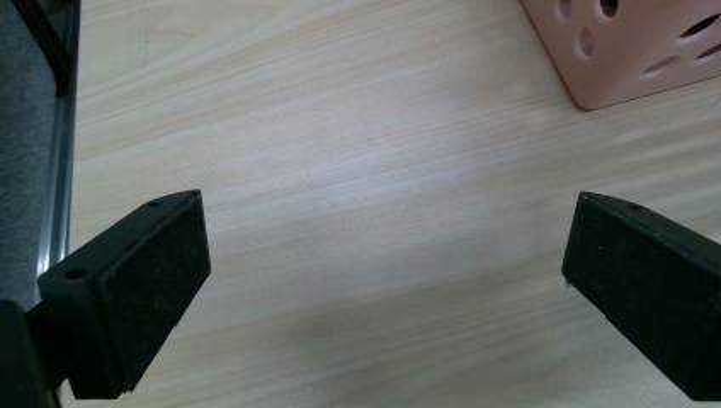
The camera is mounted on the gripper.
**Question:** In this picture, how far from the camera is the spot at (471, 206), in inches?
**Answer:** Somewhere near 4.9 in.

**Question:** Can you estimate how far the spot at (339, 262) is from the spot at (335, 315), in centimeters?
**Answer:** Roughly 1.7 cm in a straight line.

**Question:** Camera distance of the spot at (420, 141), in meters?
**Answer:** It's roughly 0.136 m from the lens.

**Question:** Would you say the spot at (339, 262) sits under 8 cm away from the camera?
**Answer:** No.

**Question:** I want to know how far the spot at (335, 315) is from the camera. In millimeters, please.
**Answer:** About 122 mm.

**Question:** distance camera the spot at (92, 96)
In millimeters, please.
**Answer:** I'd estimate 168 mm.

